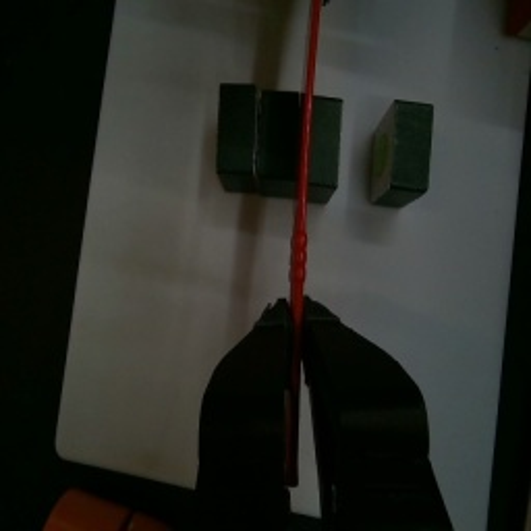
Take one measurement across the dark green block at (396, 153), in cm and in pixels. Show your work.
Real size ≈ 3.5 cm
Opposite edges: (375, 152), (430, 155)
Size in pixels = sqrt((430 - 375)^2 + (155 - 152)^2) = 55 px
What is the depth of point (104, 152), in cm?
21.7
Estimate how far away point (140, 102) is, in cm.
21.9
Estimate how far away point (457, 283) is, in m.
0.218
